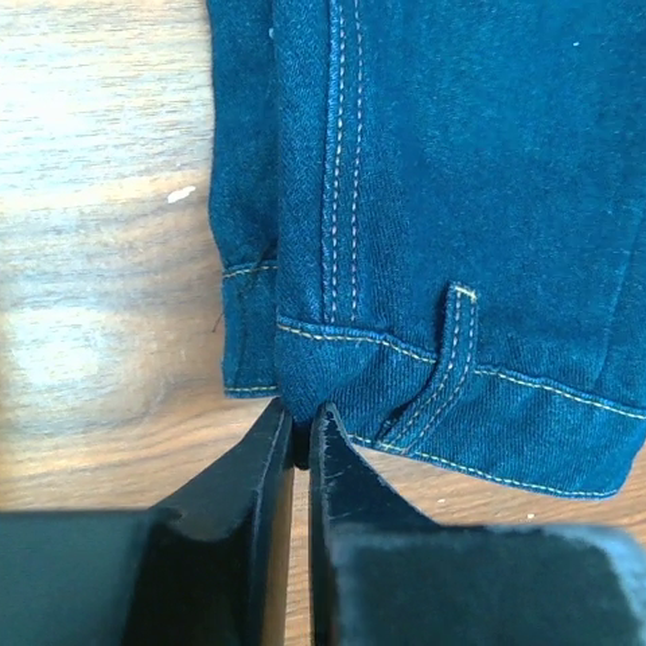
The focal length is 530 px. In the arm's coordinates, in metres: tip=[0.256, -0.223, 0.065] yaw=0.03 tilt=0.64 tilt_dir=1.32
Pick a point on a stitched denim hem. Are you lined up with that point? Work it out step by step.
Stitched denim hem: at (248, 283)
Going straight down, the gripper lands at: (282, 363)
Offset right in the image ≈ -0.012 m
Offset up in the image ≈ 0.031 m
Image right, in the arm's axes = (cos(yaw), sin(yaw)) = (cos(0.03), sin(0.03)) = (1.000, 0.030)
Image up, in the arm's axes = (-sin(yaw), cos(yaw)) = (-0.030, 1.000)
Move = offset right × image right + offset up × image up = -0.012 × (1.000, 0.030) + 0.031 × (-0.030, 1.000) = (-0.013, 0.031) m
Goal = tip + move = (0.256, -0.223) + (-0.013, 0.031) = (0.243, -0.192) m
Distance to move = √((-0.013)² + 0.031²) = 0.034 m
Lined up (within 0.02 m)? 0.034 ≥ 0.02, so no
